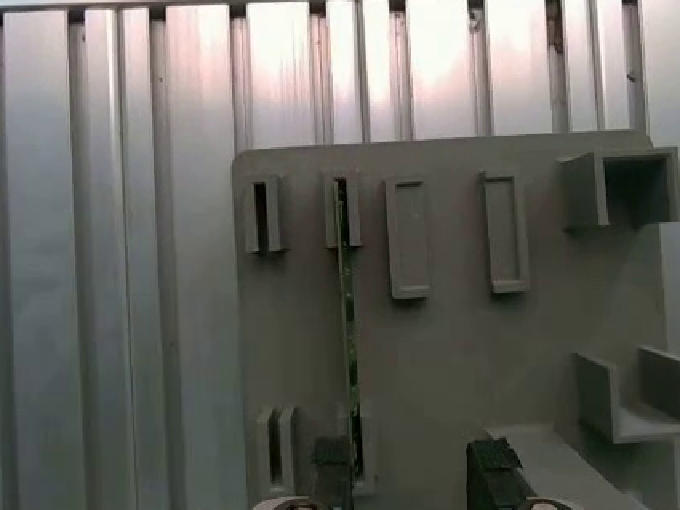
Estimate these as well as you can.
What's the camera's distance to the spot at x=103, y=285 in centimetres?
31.4
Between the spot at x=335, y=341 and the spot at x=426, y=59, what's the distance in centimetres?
14.6
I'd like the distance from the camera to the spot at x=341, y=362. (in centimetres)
30.6
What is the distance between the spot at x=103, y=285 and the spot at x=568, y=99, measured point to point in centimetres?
24.8
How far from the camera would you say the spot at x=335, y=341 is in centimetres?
30.6
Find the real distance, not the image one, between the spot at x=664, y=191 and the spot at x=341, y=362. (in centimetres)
16.6
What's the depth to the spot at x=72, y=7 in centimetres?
31.2
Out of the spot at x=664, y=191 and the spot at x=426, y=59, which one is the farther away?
spot at x=426, y=59
